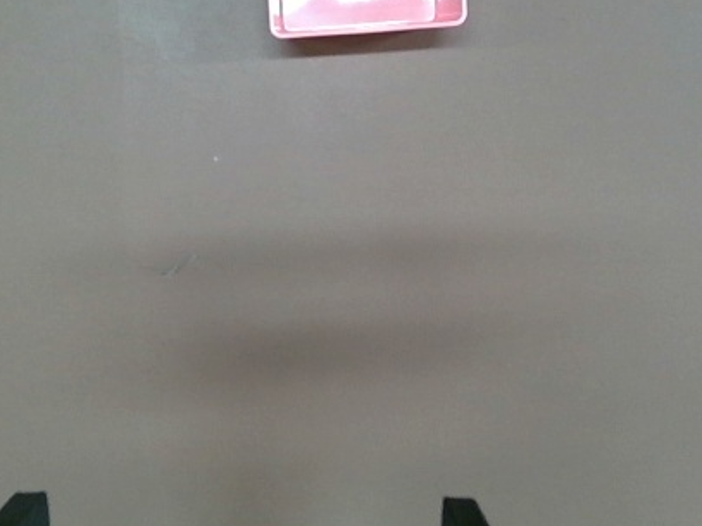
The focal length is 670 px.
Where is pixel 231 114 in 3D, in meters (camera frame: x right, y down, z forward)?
(-0.102, -0.127, 0.566)

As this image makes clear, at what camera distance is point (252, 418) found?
630 mm

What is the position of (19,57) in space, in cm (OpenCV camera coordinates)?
(-27.8, -17.3, 53.9)

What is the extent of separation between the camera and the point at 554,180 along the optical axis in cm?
60.3

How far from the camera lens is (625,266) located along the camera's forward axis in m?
0.63

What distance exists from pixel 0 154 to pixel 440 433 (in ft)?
1.56

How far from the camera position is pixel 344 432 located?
641 mm

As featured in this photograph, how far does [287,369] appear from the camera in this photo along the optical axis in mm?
622

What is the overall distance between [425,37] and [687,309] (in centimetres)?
34.8

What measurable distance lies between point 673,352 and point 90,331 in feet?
1.79

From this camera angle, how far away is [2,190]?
0.56m

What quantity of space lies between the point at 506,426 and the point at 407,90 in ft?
1.08

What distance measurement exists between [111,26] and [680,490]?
69.0 cm

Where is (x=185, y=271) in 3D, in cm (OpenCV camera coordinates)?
(-15.0, 0.8, 59.3)

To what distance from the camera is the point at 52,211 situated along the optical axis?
57.0cm

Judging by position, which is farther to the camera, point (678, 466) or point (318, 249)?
point (678, 466)

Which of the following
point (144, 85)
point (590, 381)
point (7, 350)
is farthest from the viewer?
point (590, 381)

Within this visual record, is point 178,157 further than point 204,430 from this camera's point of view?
No

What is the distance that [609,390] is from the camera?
653 mm

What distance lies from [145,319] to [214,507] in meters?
0.20

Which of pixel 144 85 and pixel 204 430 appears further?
pixel 204 430

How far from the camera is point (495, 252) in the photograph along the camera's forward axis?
61.3 cm

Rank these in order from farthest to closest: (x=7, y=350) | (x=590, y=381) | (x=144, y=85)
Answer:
(x=590, y=381), (x=7, y=350), (x=144, y=85)
